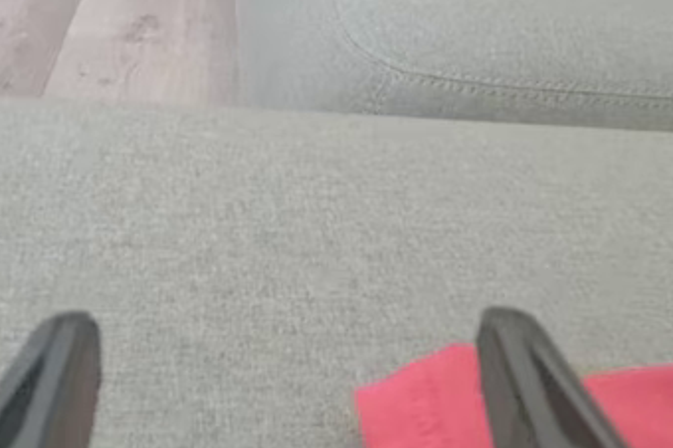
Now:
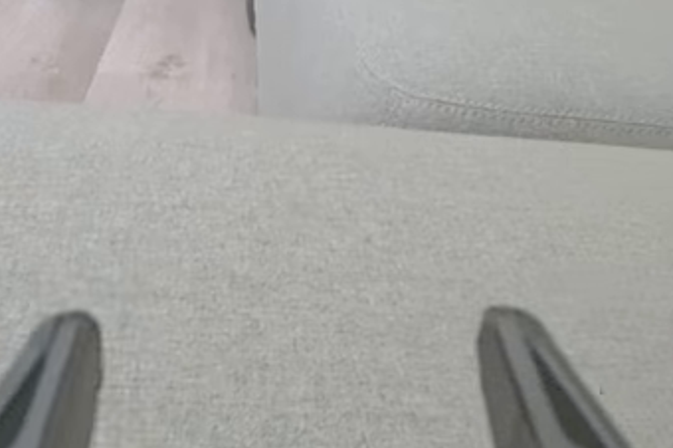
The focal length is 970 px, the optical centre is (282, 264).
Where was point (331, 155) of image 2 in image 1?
[308, 163]
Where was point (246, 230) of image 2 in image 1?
[201, 276]
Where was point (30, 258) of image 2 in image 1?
out of view
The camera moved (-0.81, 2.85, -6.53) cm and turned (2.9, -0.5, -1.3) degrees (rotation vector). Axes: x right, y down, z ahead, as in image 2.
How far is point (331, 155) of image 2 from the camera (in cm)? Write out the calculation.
Same point in image 1: (308, 163)
Lens distortion: small
Corrected for the turn = (308, 163) rotated by (-2.9, 0.5, 1.3) degrees = (318, 213)
Disparity in y = 213 - 155 = 58 px
Pixels from centre = 213 - 264 = -51 px
Depth = (focal length · move down - pixels from centre · move ahead) / disparity = (970 · 2.85 - (-51) · (-6.53)) / 58 = (2764.5 - 333.03) / 58 = 2431.47 / 58 = 41.9 cm
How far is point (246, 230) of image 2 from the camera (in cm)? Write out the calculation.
Same point in image 1: (201, 276)
Lens distortion: small
Corrected for the turn = (201, 276) rotated by (-2.9, 0.5, 1.3) degrees = (209, 323)
Disparity in y = 323 - 230 = 93 px
Pixels from centre = 323 - 264 = 59 px
Depth = (focal length · move down - pixels from centre · move ahead) / disparity = (970 · 2.85 - 59 · (-6.53)) / 93 = (2764.5 - (-385.27)) / 93 = 3149.77 / 93 = 33.9 cm
